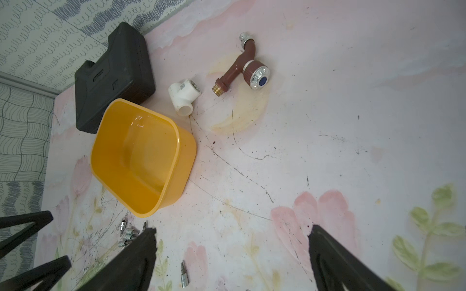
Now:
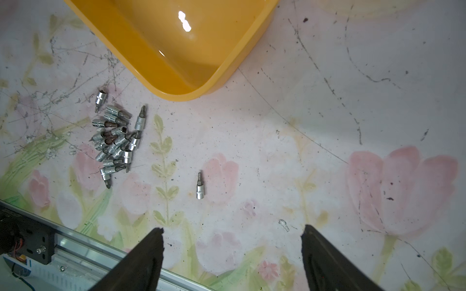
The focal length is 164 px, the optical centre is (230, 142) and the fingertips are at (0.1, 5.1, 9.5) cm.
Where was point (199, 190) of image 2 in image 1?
[183, 278]
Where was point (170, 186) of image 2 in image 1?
[166, 282]
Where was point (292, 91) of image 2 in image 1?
[220, 182]
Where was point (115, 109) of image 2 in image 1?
[130, 230]
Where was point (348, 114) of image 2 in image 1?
[256, 184]
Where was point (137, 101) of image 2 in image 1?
[142, 220]
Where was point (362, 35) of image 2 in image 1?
[243, 138]
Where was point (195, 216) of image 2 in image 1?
out of view
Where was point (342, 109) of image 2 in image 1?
[251, 183]
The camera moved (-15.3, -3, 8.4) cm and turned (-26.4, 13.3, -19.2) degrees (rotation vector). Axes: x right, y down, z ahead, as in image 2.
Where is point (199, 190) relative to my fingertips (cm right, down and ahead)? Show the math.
Match in image 1: (183, 278)
Lens distortion: small
Corrected for the turn = (183, 278) rotated by (26.4, -13.3, 19.2) degrees = (125, 165)
Shift in x = 125 - 199 = -74 px
Pixels from centre = 125 - 230 = -105 px
Depth = (focal length * move right - pixels from centre * move ahead) / shift = (164 * (-15.3) - (-105) * 8.4) / (-74) = (-2509.2 - (-882)) / (-74) = -1627.2 / (-74) = 22.0 cm
Right of the camera ~ -4.2 cm
Down from the camera ~ 6.0 cm
Offset = (right, down, depth) - fingertips = (-4.2, 6.0, 22.0) - (0.1, 5.1, 9.5) = (-4.3, 0.9, 12.5) cm
Between the fingers? no
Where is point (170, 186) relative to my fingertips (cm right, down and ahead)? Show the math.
Match in image 1: (166, 282)
Lens distortion: small
Corrected for the turn = (166, 282) rotated by (26.4, -13.3, 19.2) degrees = (108, 164)
Shift in x = 108 - 170 = -62 px
Pixels from centre = 108 - 230 = -122 px
Depth = (focal length * move right - pixels from centre * move ahead) / shift = (164 * (-15.3) - (-122) * 8.4) / (-62) = (-2509.2 - (-1024.8)) / (-62) = -1484.4 / (-62) = 23.9 cm
Right of the camera ~ -8.9 cm
Down from the camera ~ 6.1 cm
Offset = (right, down, depth) - fingertips = (-8.9, 6.1, 23.9) - (0.1, 5.1, 9.5) = (-9.0, 1.0, 14.4) cm
Between the fingers? no
